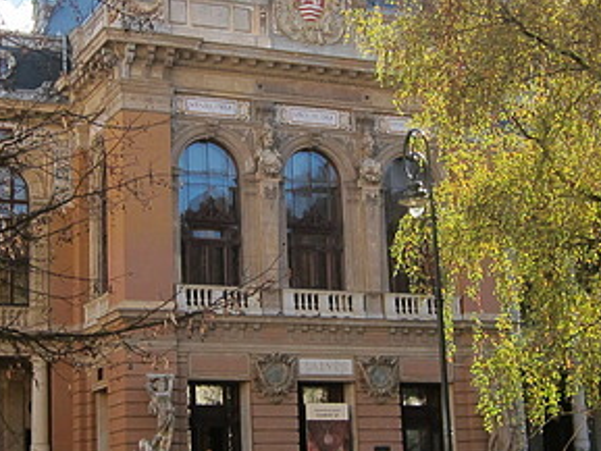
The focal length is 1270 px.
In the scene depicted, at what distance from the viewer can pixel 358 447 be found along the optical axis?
3770 centimetres

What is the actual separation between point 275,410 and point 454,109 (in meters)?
21.6

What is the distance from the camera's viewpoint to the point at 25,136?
650 centimetres

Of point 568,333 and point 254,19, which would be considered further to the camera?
point 254,19

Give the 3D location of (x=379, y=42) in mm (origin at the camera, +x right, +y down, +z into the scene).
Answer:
(1269, -2955, 20578)

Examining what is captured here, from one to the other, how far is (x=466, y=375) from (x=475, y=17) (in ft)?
86.4

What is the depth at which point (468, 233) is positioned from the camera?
18.3 meters

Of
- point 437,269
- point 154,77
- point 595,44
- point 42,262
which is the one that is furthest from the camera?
point 154,77

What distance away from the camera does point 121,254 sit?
3573 cm

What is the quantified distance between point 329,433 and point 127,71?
12.1 m

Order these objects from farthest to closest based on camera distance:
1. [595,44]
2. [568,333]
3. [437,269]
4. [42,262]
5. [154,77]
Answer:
[154,77], [437,269], [568,333], [595,44], [42,262]

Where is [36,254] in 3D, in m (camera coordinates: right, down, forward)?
(-1.72, 0.19, 8.24)

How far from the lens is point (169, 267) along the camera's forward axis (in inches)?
1437

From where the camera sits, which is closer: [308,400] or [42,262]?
[42,262]

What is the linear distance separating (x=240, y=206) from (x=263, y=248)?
1468mm

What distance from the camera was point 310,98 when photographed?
3935 centimetres

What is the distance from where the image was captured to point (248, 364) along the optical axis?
3679 centimetres

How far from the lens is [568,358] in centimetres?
1710

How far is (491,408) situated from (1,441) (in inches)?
965

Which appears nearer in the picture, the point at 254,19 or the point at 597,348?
the point at 597,348

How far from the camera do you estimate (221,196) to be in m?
38.3

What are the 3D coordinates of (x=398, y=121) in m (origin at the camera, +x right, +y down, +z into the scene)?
(3.10, -3.31, 40.62)

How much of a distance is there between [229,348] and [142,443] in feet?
13.5
